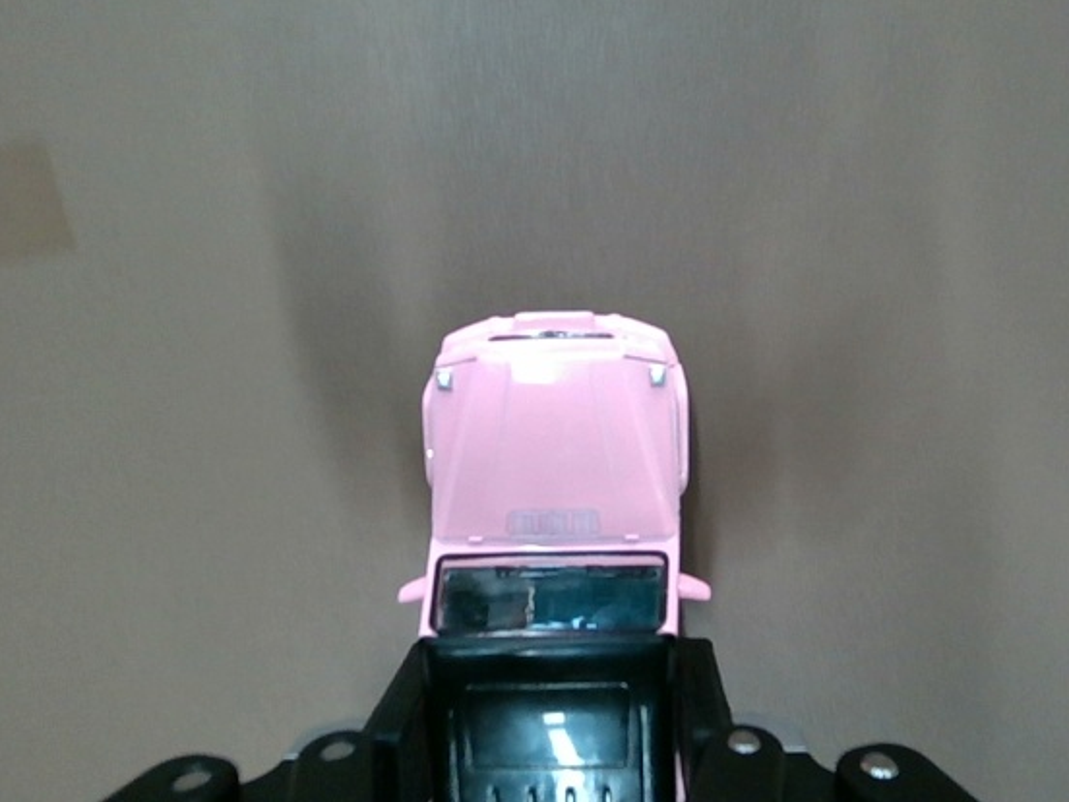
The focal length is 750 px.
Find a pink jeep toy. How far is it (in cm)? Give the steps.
Location: (554, 411)
Edges: (554, 312), (554, 632)
Span in pixels = 632 - 312 = 320 px
True span ≈ 5.6 cm
Distance = focal length * true span / span in pixels = 750 * 5.6 / 320 = 13.1 cm
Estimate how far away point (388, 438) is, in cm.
16.4
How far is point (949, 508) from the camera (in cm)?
16.8
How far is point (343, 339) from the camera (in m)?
0.16
